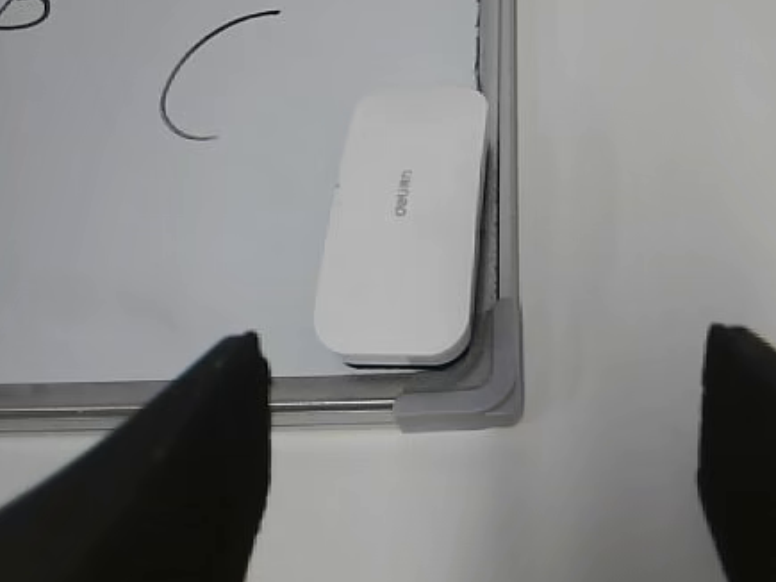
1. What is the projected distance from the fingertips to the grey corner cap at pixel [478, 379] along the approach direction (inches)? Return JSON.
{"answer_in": 7.1}
